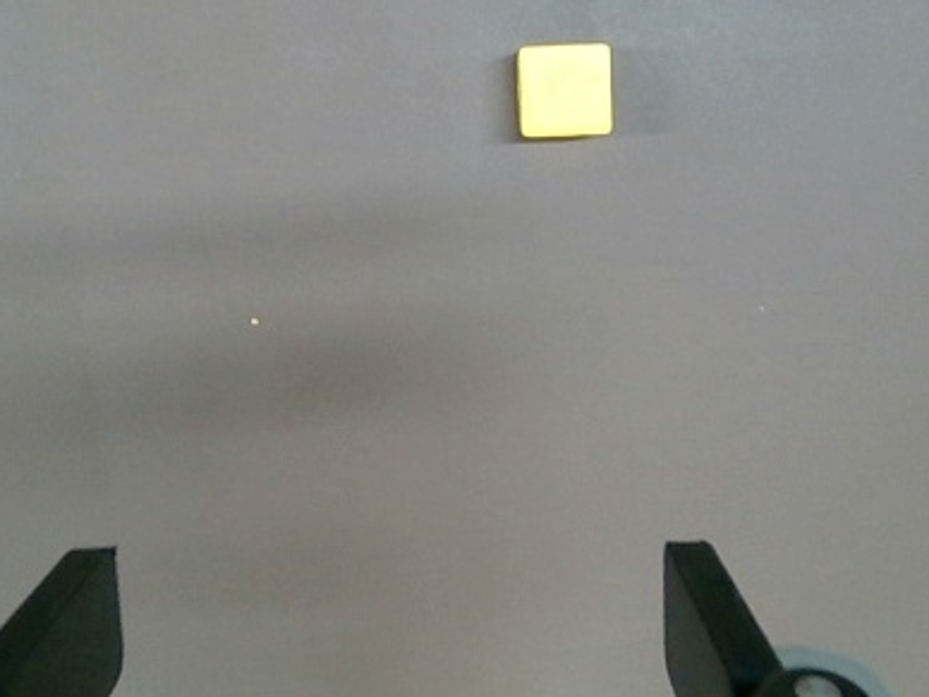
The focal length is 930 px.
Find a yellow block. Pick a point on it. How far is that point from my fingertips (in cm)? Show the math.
Where the fingertips would meet: at (392, 561), depth ≈ 16.4 cm
Yellow block: at (561, 77), depth ≈ 50.0 cm
Ahead = object depth - fingertip depth = 50.0 - 16.4 = 33.6 cm
Right of the fingertips ≈ 6.9 cm
Down from the fingertips ≈ -13.9 cm
Straight-line distance = √(ahead² + right² + down²) = √(33.6² + 6.9² + (-13.9)²) = 37.0 cm
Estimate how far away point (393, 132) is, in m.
0.56
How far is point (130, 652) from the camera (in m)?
0.61
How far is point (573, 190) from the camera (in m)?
0.56
